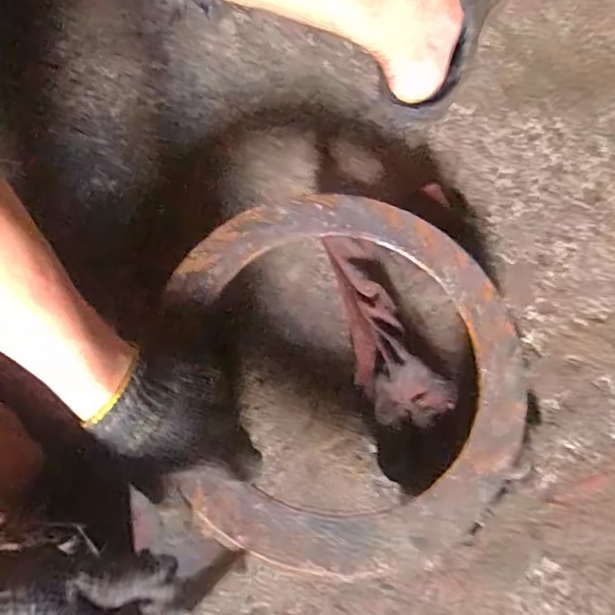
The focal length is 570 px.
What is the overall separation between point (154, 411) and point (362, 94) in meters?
0.48

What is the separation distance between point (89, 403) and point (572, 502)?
0.46 m

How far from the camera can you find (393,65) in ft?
2.04

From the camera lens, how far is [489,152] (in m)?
0.68

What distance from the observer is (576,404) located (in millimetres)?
588

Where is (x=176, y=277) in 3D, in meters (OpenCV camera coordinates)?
(-0.120, -0.028, 0.527)

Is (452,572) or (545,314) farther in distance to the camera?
(545,314)

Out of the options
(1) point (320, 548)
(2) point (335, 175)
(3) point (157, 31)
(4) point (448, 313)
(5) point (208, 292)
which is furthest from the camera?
(3) point (157, 31)

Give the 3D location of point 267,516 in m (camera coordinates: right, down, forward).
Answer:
(-0.033, 0.173, 0.472)

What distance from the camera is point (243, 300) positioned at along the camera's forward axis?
0.61 meters

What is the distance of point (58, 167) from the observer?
683mm

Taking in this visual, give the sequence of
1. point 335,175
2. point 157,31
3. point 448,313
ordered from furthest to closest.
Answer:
point 157,31 → point 335,175 → point 448,313

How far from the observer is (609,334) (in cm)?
61.1

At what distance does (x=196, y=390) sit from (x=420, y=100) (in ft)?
1.39

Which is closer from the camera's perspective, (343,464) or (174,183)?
(343,464)

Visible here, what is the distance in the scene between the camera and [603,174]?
676mm

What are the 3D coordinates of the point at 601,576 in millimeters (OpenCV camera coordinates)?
(276, 253, 538)

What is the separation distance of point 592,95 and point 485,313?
0.35 metres

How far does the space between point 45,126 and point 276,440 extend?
1.576ft

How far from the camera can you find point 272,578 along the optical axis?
54.2 centimetres

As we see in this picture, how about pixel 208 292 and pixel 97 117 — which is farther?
pixel 97 117

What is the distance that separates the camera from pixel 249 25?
0.74 meters

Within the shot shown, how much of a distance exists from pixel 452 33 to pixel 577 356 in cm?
37.6
